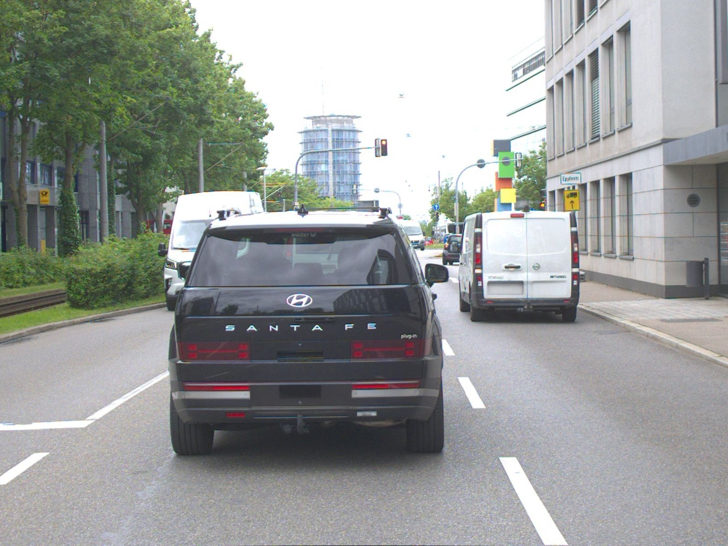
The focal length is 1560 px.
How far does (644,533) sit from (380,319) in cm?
229

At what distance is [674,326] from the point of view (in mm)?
24553

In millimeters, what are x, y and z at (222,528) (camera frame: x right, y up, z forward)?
(-756, -1356, 8314)

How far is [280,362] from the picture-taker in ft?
31.8

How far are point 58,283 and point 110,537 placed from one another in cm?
4195

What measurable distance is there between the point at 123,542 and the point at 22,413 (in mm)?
6871

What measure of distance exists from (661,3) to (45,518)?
27543mm

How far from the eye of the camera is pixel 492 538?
26.3 feet

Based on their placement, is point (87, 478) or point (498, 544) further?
point (87, 478)

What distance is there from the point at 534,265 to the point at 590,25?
21.8m

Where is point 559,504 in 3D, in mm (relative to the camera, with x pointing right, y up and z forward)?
(1112, -1305, 8870)

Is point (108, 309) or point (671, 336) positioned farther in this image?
point (108, 309)

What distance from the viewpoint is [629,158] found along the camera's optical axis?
1540 inches

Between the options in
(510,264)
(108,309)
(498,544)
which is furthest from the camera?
(108,309)

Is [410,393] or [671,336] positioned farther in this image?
[671,336]

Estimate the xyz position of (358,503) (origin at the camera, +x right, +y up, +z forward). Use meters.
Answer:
(-0.03, -1.33, 9.06)

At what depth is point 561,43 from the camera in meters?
54.6

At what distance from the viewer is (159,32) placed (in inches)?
2254

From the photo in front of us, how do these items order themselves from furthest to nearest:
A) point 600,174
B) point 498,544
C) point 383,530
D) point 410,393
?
point 600,174 > point 410,393 > point 383,530 > point 498,544

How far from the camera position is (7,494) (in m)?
9.63

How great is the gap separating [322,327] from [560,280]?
674 inches

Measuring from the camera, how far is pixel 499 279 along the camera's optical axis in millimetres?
26399

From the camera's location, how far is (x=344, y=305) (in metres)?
9.56
